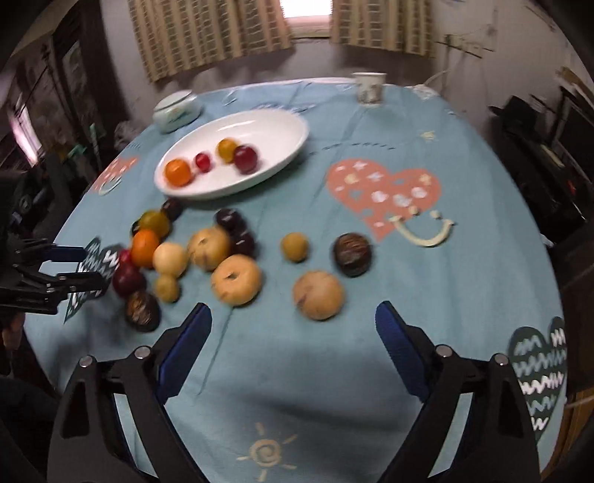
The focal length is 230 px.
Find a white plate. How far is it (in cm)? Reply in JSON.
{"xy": [277, 133], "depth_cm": 36.3}
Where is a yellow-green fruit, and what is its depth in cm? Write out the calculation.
Position in the image: (293, 245)
Endpoints: (294, 232), (294, 262)
Apparent span = 262 - 232 = 30 px
Actual span ≈ 2.8 cm
Depth = focal length · actual span / apparent span = 230 · 2.8 / 30 = 21.5 cm
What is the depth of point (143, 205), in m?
0.307
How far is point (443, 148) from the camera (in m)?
0.298
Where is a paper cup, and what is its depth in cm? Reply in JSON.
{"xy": [370, 83], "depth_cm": 37.7}
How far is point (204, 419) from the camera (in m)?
0.135
